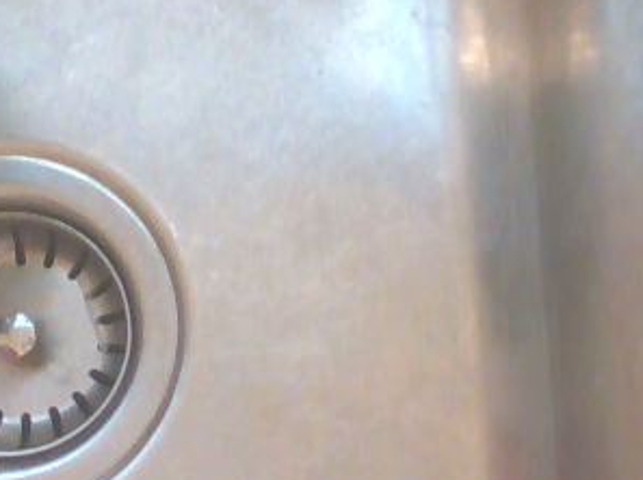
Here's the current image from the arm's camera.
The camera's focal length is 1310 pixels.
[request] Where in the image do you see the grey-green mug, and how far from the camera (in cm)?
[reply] grey-green mug not visible
[request] Locate a round drain with one point.
[reply] [5, 336]
